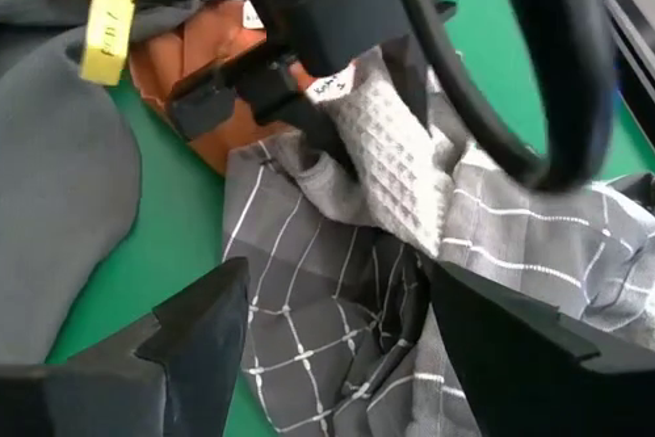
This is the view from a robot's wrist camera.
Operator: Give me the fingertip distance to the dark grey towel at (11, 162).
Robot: The dark grey towel at (11, 162) is 251 millimetres away.
